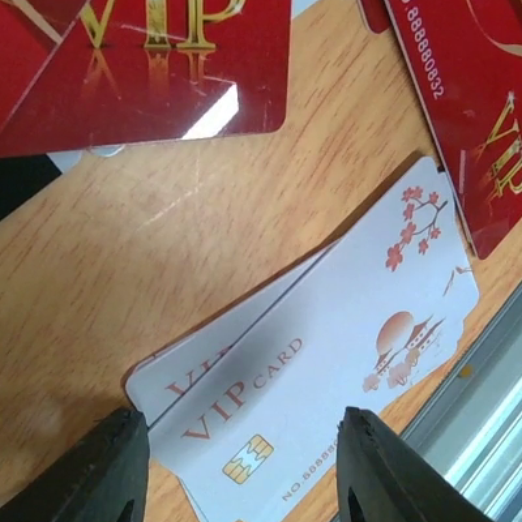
Does dragging the red VIP card at (178, 50) rightward take it away from the middle of the image? Answer in JSON.
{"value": "no"}
If the photo were rotated 180 degrees, which side would the red VIP card at (178, 50) end up on, right or left? Answer in JSON.
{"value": "right"}
In the camera view, which side of the red credit card at (491, 18), left or right, faces toward the gripper? Answer in JSON.
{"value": "left"}
